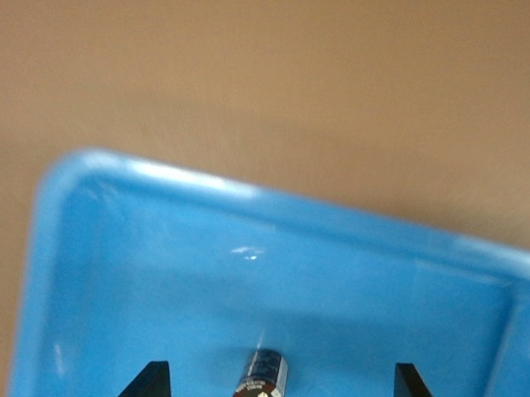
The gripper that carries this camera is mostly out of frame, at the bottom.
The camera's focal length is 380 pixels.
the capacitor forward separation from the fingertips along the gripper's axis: 0.036 metres
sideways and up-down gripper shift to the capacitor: left by 0.014 metres, down by 0.021 metres
